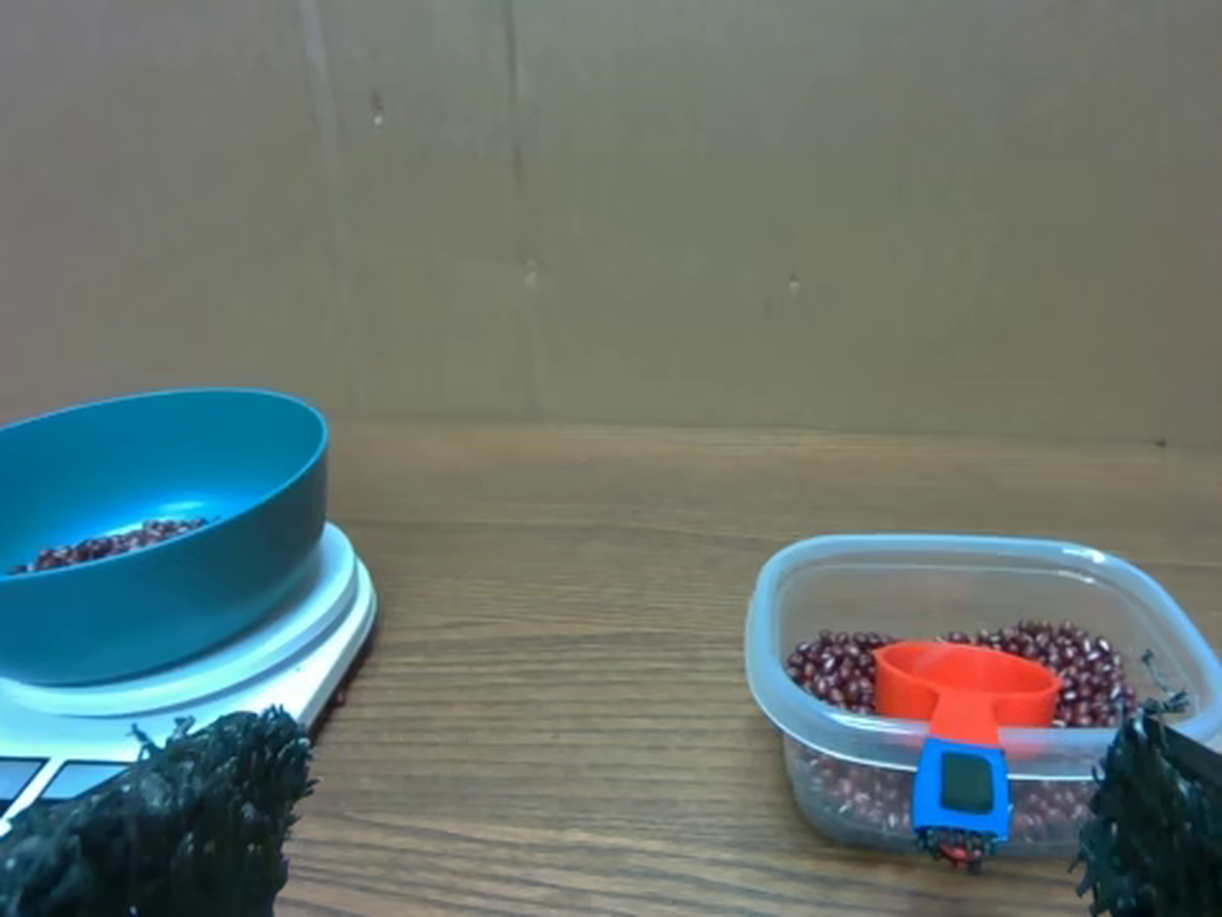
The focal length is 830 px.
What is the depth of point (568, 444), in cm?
60.6
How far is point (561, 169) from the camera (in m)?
0.569
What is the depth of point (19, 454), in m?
0.376
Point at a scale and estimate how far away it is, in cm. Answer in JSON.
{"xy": [14, 747], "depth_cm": 30.9}
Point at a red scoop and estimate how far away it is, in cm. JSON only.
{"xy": [925, 666], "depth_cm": 30.4}
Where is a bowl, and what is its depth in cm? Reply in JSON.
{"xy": [199, 454], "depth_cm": 41.9}
